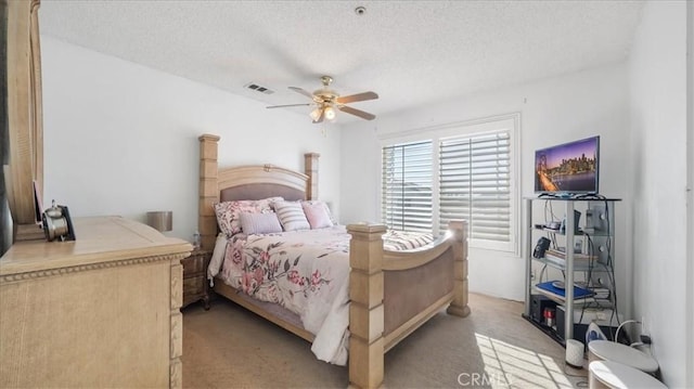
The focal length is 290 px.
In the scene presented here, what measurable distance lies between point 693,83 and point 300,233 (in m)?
2.90

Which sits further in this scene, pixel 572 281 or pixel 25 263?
pixel 572 281

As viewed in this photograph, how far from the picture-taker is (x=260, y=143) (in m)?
3.95

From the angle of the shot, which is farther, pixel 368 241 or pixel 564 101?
pixel 564 101

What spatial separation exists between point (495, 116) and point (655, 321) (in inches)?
95.2

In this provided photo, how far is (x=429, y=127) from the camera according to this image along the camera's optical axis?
398 centimetres

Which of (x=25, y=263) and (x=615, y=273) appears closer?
(x=25, y=263)

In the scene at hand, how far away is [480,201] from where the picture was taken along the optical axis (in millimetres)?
3572

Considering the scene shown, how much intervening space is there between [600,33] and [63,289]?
3415mm

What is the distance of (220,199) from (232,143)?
75 centimetres

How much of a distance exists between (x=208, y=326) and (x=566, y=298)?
303cm

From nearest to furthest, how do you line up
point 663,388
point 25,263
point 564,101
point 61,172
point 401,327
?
point 25,263
point 663,388
point 401,327
point 61,172
point 564,101

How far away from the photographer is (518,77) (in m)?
3.08

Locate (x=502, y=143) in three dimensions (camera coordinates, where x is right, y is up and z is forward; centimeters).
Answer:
(185, 61, 342)

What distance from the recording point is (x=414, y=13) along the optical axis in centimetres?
201

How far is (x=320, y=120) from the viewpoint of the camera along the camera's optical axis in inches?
119

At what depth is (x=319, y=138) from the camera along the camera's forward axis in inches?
188

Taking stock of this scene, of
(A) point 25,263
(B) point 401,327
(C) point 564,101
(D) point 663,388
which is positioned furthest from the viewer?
(C) point 564,101

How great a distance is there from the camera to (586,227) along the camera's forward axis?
2.48m

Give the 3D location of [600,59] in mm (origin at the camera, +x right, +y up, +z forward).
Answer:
(2359, 1263, 2672)

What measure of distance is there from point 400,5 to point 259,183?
8.80ft

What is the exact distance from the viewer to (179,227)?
320cm

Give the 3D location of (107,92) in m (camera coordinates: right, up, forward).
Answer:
(-2.25, 0.96, 2.70)
